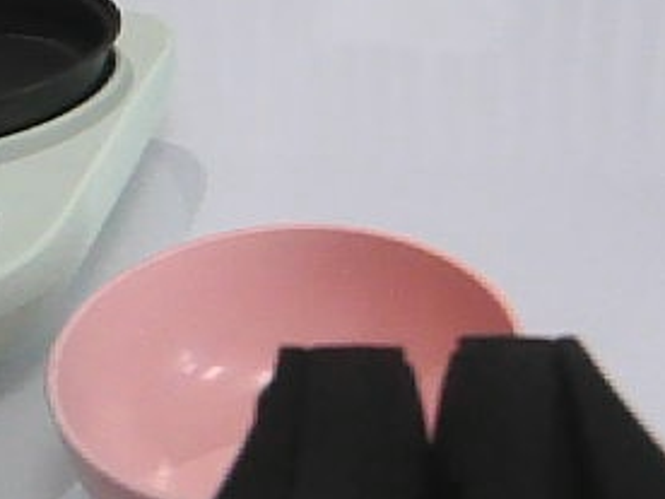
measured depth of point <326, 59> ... 67.6cm.
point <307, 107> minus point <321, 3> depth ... -14.1cm.
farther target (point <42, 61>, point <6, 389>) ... Point <42, 61>.
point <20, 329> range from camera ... 39.4cm.
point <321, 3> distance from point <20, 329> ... 41.8cm.
